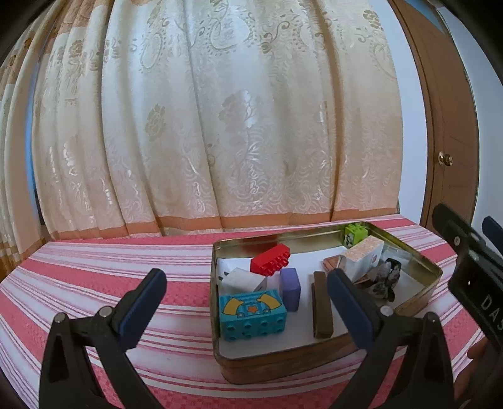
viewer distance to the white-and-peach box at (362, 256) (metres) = 0.189
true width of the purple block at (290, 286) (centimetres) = 2.1
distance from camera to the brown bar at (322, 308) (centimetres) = 17.2
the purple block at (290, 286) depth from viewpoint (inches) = 7.4
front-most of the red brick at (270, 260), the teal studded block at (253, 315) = teal studded block
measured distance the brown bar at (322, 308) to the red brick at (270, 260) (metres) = 0.103
